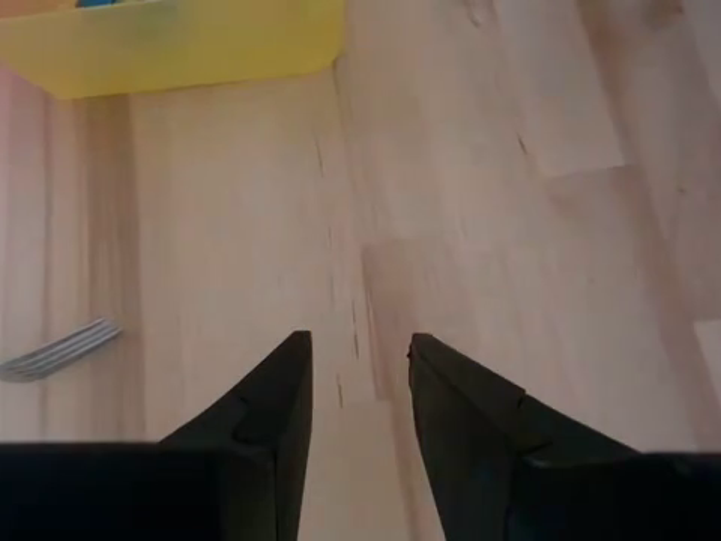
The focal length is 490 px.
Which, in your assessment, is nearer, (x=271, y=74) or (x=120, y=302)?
(x=120, y=302)

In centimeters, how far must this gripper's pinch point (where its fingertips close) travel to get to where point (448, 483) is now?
3.3

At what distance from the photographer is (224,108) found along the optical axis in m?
0.259

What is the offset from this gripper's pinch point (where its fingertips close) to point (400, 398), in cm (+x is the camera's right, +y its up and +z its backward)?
(1.5, -3.8, -10.9)

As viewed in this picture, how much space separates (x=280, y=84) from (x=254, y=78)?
0.57 inches

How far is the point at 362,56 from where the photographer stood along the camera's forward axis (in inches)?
10.40

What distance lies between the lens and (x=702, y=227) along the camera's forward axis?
0.236 m

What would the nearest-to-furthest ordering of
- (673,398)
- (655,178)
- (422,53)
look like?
(673,398), (655,178), (422,53)

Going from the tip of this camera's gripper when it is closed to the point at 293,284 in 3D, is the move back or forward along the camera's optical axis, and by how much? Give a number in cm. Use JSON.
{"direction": "forward", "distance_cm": 12.4}

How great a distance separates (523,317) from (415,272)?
53 mm

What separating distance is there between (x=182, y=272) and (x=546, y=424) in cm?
20.4

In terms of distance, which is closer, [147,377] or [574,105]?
[147,377]

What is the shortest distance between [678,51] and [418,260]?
0.174 metres

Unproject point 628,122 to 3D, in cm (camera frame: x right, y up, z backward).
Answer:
(13.3, 7.4, -25.1)

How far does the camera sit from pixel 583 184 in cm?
24.3

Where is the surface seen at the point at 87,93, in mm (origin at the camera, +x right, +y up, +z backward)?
(-150, 97, -257)

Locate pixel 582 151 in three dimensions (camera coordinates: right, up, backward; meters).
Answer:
(0.109, 0.059, -0.247)

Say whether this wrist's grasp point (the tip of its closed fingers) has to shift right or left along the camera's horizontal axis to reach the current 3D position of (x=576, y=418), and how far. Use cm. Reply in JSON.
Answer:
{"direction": "right", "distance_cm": 9.0}

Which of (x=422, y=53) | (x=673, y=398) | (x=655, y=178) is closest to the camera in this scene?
(x=673, y=398)

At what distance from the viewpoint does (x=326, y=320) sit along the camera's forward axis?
22.9cm

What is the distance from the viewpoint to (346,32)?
0.879 ft

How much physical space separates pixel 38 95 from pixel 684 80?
0.347 m

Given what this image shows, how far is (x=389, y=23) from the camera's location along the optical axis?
26.9cm

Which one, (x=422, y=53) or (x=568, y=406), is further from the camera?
(x=422, y=53)

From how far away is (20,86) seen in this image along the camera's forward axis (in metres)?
0.266

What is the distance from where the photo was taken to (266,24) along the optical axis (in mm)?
224

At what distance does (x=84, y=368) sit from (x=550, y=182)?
0.244 meters
